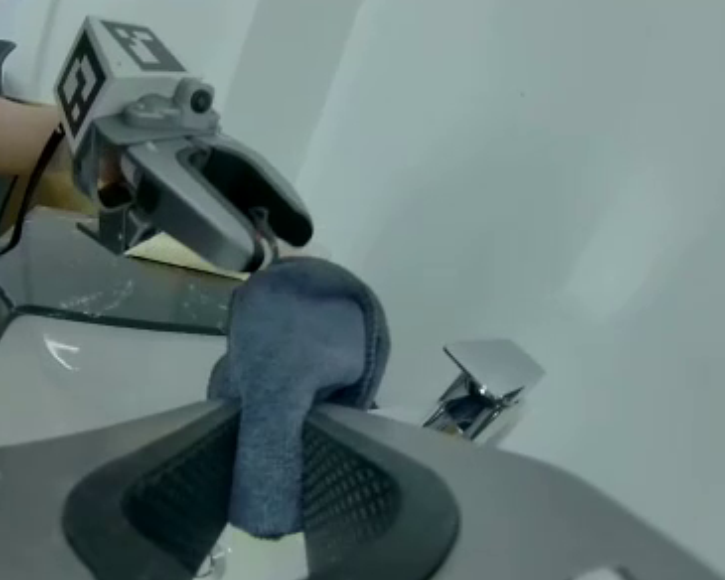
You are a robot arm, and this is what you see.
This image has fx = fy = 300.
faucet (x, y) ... 487,388
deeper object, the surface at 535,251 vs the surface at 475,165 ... surface at 475,165
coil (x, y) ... not found
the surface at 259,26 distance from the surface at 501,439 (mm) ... 670
